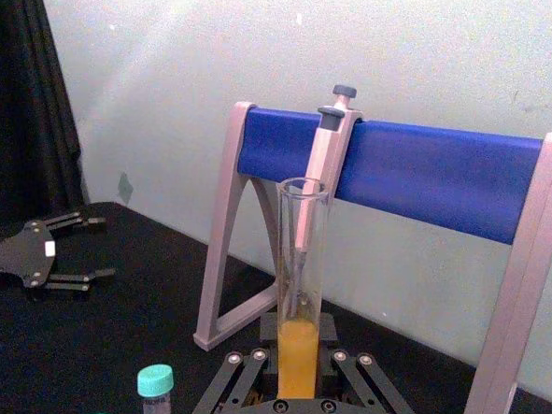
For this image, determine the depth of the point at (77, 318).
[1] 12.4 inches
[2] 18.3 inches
2
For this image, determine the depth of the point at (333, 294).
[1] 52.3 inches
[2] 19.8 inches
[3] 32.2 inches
2
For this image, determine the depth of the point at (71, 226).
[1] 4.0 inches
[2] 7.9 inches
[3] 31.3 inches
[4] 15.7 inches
4
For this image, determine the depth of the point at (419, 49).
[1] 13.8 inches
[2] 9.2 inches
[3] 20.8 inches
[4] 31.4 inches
1
